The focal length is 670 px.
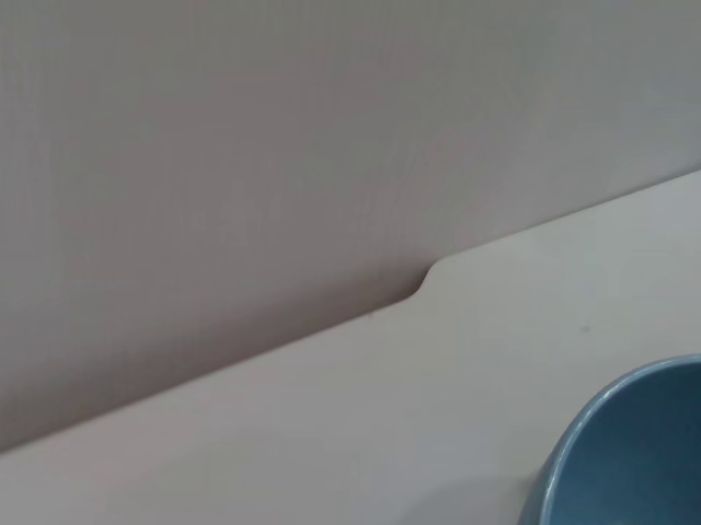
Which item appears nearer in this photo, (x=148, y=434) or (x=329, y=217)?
(x=148, y=434)

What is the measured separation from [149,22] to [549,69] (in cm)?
26.3

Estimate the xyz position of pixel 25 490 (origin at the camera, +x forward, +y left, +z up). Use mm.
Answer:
(291, 137, -98)

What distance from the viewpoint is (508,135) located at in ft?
1.44

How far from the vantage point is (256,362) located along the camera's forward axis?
0.37m

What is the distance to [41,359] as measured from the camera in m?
0.32

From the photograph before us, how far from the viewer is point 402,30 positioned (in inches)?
13.26

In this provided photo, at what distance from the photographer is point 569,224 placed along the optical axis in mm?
533

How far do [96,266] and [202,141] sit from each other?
76 mm

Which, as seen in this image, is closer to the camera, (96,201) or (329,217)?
(96,201)

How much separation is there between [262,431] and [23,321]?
12.2 cm

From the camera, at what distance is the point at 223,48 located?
0.939 feet

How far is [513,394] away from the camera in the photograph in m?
0.37

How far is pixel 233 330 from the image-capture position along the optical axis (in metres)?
0.39

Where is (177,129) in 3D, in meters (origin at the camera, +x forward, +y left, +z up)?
(0.295, 0.073, 0.060)

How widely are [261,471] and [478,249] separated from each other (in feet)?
0.81

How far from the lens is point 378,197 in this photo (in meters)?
0.40

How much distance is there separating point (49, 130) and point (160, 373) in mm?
158

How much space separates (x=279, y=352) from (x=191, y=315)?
54mm

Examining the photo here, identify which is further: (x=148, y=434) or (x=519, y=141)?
(x=519, y=141)

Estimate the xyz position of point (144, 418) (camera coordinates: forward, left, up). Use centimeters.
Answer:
(33.1, 9.8, -7.6)

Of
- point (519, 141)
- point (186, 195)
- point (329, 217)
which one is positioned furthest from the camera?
point (519, 141)

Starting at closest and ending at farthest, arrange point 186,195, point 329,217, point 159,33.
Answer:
1. point 159,33
2. point 186,195
3. point 329,217
